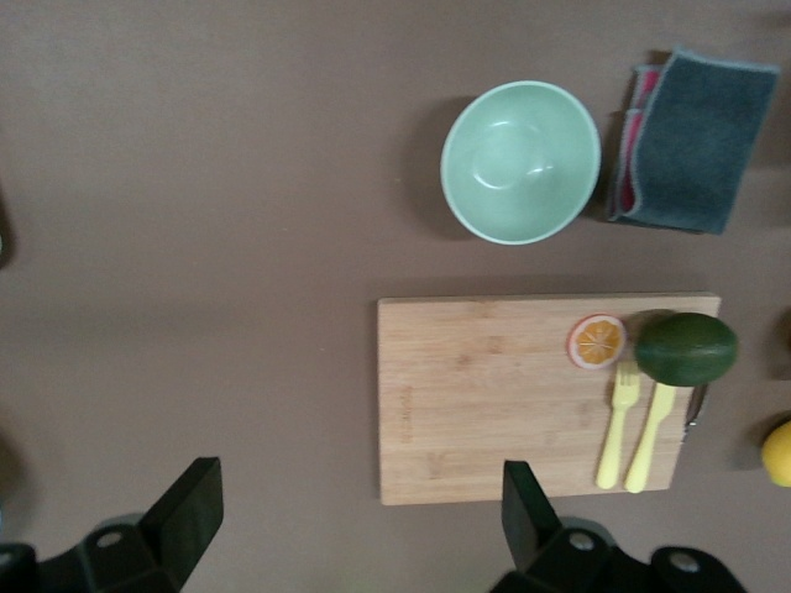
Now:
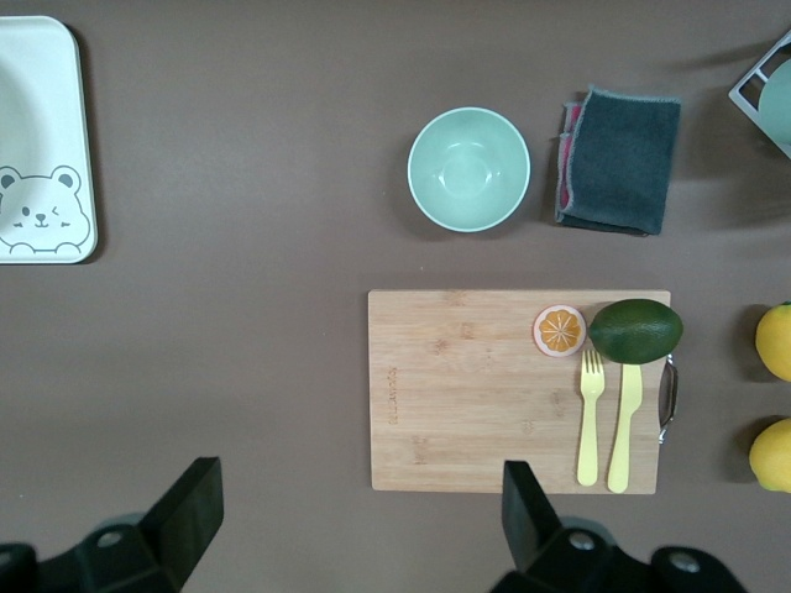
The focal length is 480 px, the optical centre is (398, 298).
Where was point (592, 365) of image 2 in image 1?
[628, 376]
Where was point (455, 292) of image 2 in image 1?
[484, 302]
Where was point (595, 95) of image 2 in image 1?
[678, 59]
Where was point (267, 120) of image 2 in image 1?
[234, 75]
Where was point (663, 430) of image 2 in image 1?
[686, 433]
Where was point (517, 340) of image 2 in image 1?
[549, 353]
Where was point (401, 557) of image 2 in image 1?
[409, 559]
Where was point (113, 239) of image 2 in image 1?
[24, 239]
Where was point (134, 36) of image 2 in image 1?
out of view
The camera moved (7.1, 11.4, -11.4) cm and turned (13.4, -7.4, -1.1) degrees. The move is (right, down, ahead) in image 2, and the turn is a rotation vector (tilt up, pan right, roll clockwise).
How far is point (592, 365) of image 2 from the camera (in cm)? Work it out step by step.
Same point in image 1: (628, 376)
Lens distortion: small
Corrected for the turn = (628, 376) rotated by (-13.4, 7.4, 1.1) degrees = (728, 516)
Parallax in y = 516 - 365 = 151 px
Pixels from centre = 516 - 298 = 218 px
Depth = (focal length × move down - pixels from centre × move ahead) / parallax = (480 × 11.4 - 218 × (-11.4)) / 151 = (5472 - (-2485.2)) / 151 = 7957.2 / 151 = 52.7 cm
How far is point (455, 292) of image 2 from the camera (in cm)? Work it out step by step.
Same point in image 1: (484, 302)
Lens distortion: small
Corrected for the turn = (484, 302) rotated by (-13.4, 7.4, 1.1) degrees = (553, 421)
Parallax in y = 421 - 292 = 129 px
Pixels from centre = 421 - 298 = 123 px
Depth = (focal length × move down - pixels from centre × move ahead) / parallax = (480 × 11.4 - 123 × (-11.4)) / 129 = (5472 - (-1402.2)) / 129 = 6874.2 / 129 = 53.3 cm
